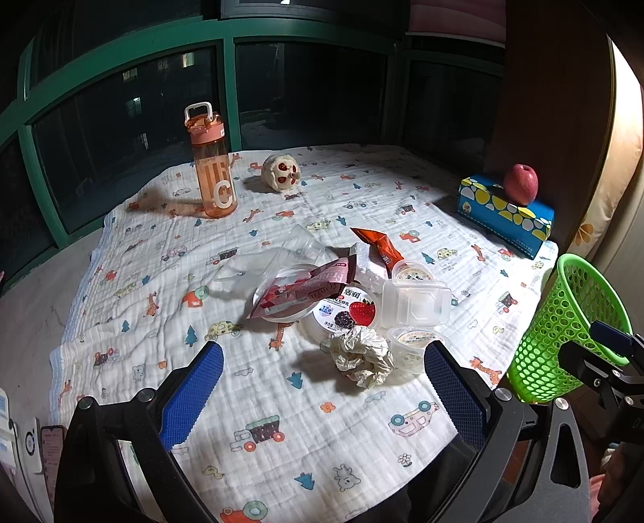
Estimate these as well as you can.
The camera depth at the red apple at x=521, y=183 is thirty-four centimetres.
Measured from the camera, the farther of the blue tissue box at x=504, y=213 and the dark red wrapper at x=306, y=287 is the blue tissue box.
In this photo, of the patterned cloth at x=160, y=282 and the skull-like toy at x=282, y=172, the one closer to the camera is the patterned cloth.
When point x=123, y=275 and the crumpled paper ball at x=362, y=355 are compared by camera distance, the farther is point x=123, y=275.
The depth of point x=347, y=214 is forty-eight centimetres.
